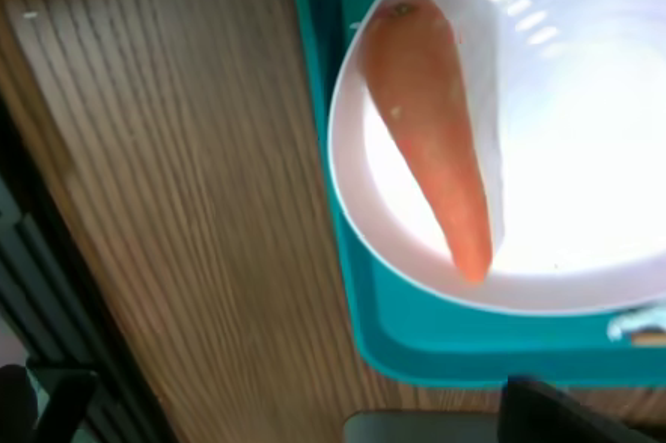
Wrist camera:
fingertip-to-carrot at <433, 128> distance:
107 mm.
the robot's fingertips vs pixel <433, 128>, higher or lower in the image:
Lower.
